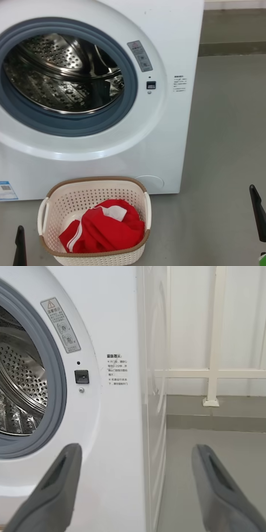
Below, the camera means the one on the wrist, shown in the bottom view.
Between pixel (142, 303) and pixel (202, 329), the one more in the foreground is pixel (142, 303).
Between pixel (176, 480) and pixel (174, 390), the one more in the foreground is pixel (176, 480).
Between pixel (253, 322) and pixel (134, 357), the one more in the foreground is pixel (134, 357).
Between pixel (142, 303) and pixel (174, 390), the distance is 1.129 metres.
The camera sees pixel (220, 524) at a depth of 0.078 metres.
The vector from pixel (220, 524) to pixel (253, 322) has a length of 1.439 metres.
